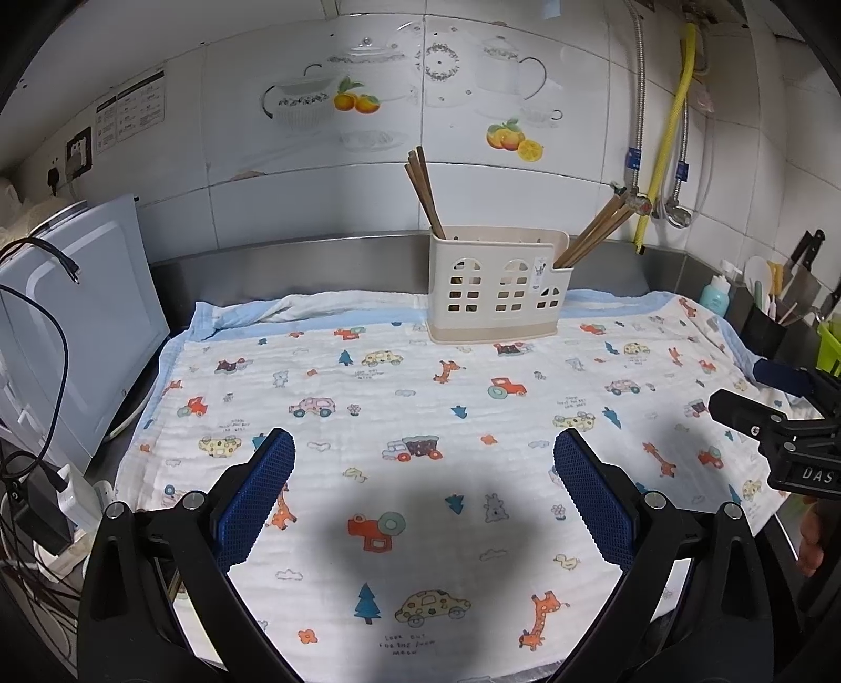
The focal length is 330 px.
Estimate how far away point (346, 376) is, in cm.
36.8
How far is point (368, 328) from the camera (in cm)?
45.4
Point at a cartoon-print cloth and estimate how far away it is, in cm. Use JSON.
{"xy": [424, 546], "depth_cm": 21.0}
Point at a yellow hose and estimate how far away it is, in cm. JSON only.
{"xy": [664, 153], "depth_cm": 40.8}
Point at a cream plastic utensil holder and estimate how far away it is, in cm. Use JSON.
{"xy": [494, 283], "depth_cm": 38.7}
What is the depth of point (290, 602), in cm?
15.9
